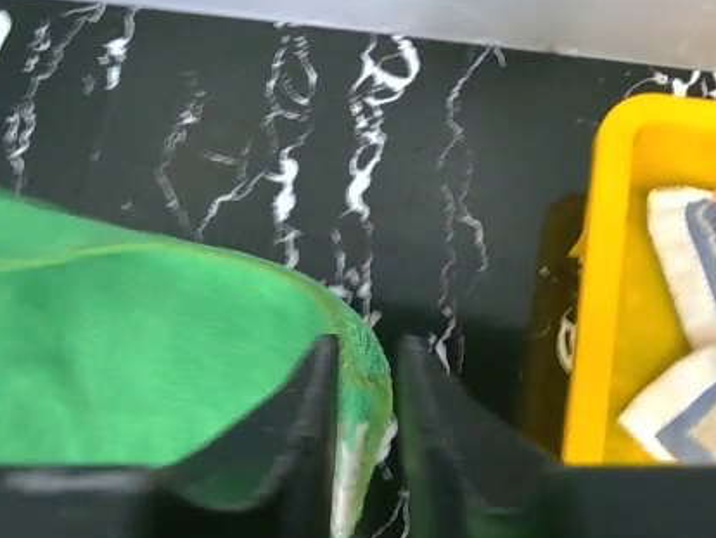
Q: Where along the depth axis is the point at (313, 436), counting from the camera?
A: 3.6 inches
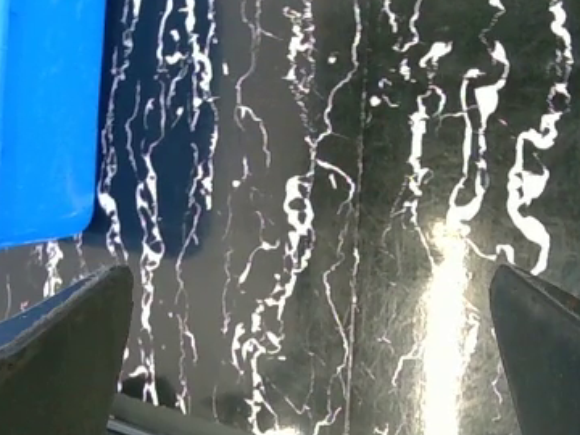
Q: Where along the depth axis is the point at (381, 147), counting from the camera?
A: 17.2 inches
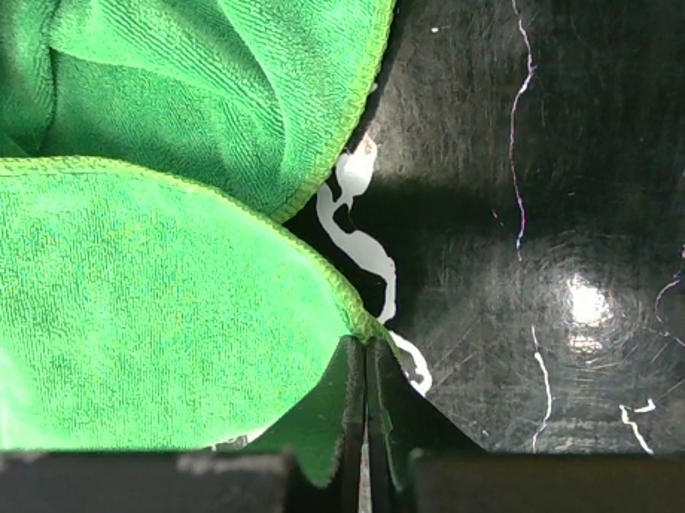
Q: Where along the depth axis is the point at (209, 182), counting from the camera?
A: 7.9 inches
